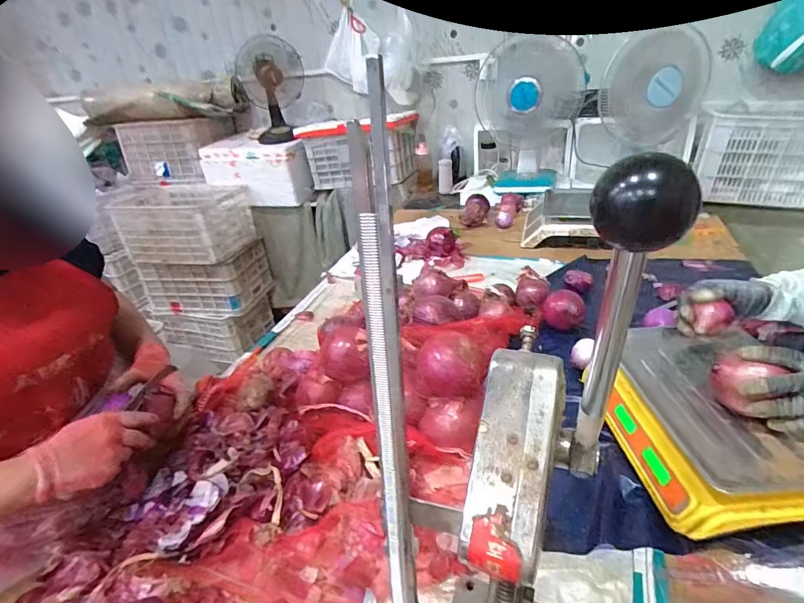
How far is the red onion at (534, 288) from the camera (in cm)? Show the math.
Endpoints: (538, 273), (517, 306)
Physical size ≈ 9.1 cm
Apparent size = √((538 − 517)² + (306 − 273)²) = 39 px
Focal length ≈ 430 px
Depth = focal length × physical size / apparent size = 430 × 9.1 / 39 = 100.3 cm
